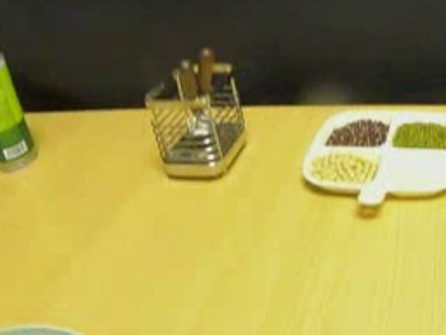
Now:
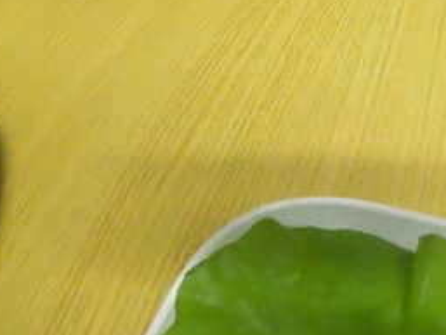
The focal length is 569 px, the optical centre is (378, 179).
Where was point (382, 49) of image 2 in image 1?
[386, 310]
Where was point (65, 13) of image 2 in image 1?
[141, 274]
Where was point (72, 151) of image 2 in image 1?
out of view
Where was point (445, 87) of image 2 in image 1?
out of view
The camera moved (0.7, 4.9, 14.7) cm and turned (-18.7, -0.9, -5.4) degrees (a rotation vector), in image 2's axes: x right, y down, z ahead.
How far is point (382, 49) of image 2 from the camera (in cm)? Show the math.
Match in image 1: (386, 310)
Lens distortion: too large to triangulate
Estimated depth ≈ 27.7 cm
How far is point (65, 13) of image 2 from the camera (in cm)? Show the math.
Match in image 1: (141, 274)
Lens distortion: too large to triangulate
Estimated depth ≈ 32.2 cm
